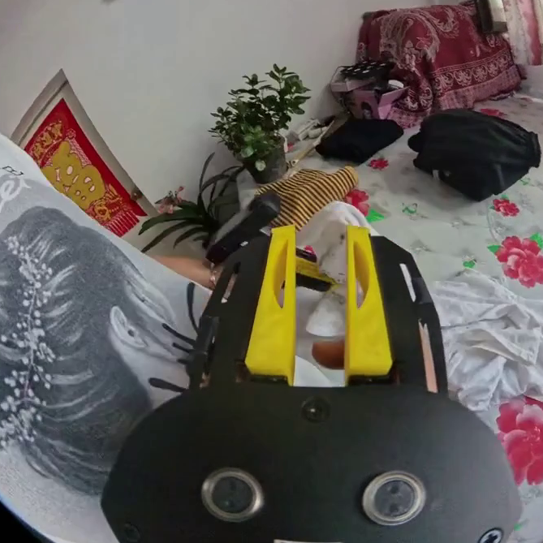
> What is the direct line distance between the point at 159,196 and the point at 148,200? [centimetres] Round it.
12 centimetres
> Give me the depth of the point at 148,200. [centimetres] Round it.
135 centimetres
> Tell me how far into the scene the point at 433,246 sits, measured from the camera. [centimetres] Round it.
48 centimetres
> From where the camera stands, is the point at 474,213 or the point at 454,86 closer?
The point at 474,213
